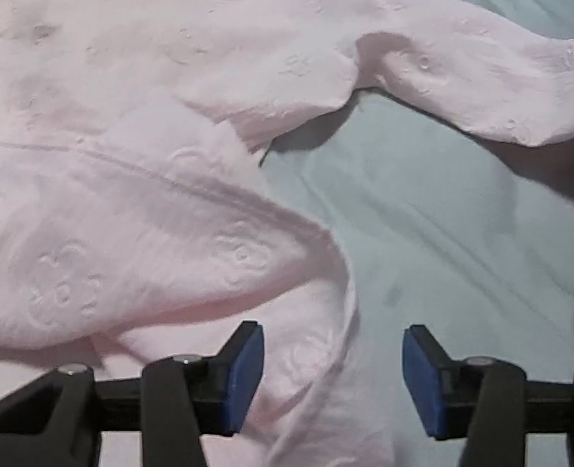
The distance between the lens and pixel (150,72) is 30 centimetres.
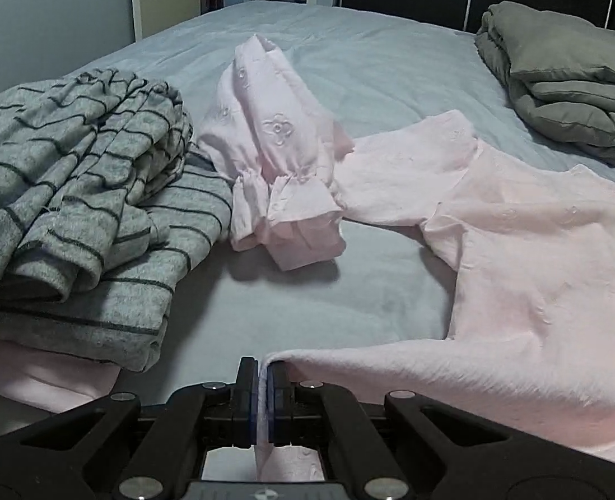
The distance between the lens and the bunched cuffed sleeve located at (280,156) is 32 centimetres.
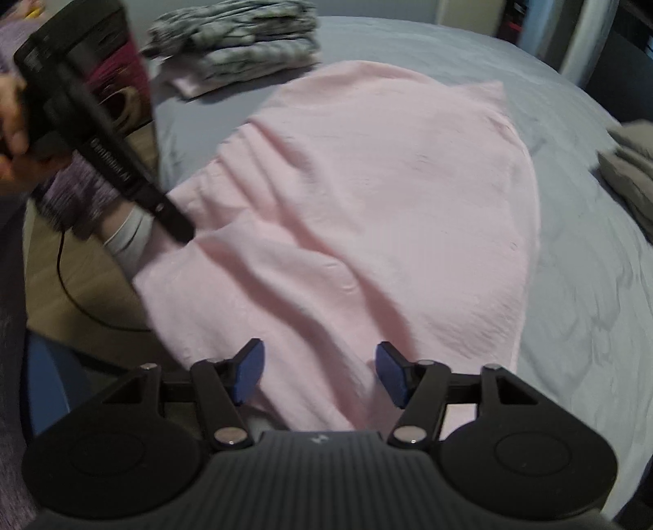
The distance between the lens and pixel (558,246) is 28 centimetres.
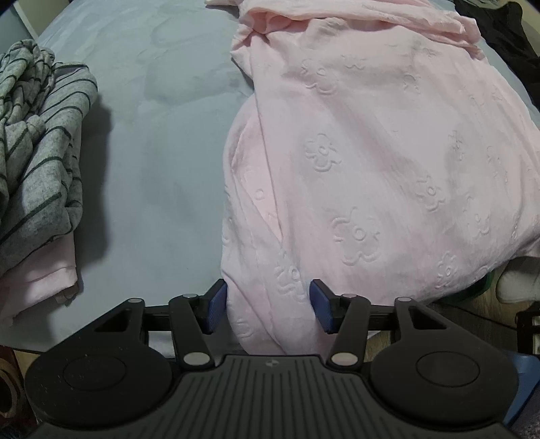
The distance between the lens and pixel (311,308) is 13 centimetres.
